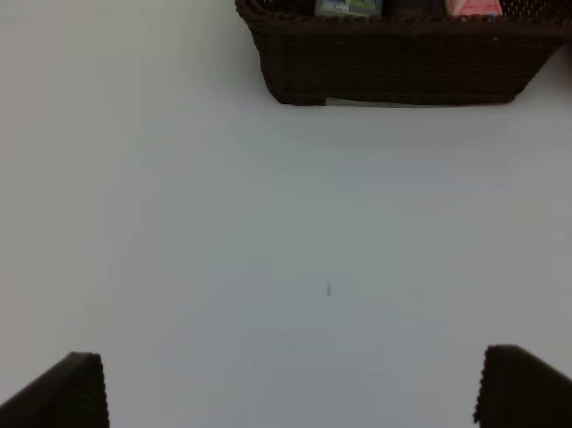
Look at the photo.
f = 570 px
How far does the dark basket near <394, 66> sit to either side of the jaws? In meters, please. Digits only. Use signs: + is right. 0.099
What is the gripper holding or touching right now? The gripper doesn't appear to be holding anything, as there is only bare surface between its two dark fingers.
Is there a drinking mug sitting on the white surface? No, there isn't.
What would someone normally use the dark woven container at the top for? It is normally used for holding and storing small items.
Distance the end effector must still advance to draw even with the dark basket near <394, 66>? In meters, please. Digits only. 0.400
